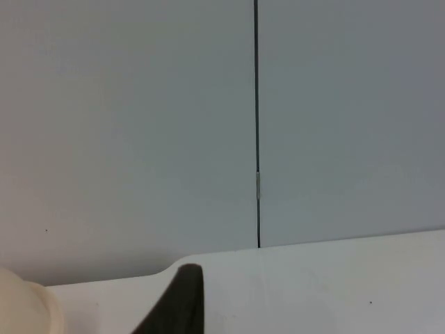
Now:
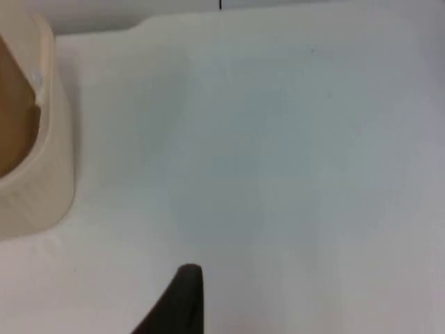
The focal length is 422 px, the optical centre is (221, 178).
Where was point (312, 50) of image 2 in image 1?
[369, 306]
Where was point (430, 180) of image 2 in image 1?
out of view
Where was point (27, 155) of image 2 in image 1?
out of view
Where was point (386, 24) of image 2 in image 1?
out of view
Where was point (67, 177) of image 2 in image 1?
out of view
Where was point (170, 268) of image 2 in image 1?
out of view
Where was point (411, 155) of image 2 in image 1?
out of view
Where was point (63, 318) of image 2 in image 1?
out of view
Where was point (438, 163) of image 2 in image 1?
out of view
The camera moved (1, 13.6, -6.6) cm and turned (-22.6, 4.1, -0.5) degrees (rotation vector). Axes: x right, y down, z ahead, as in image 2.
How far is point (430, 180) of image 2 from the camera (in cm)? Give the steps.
In image 1: out of view, so can't triangulate
Depth: about 53.4 cm
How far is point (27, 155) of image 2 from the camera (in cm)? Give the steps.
In image 1: out of view, so can't triangulate
Depth: about 39.8 cm
